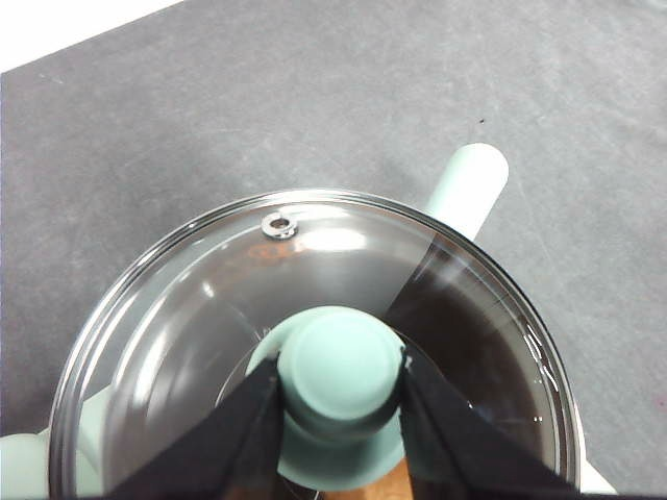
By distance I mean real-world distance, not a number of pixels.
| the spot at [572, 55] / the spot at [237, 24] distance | 33.6cm |
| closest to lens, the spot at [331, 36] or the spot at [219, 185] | the spot at [219, 185] |
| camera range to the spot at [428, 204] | 24.9cm |
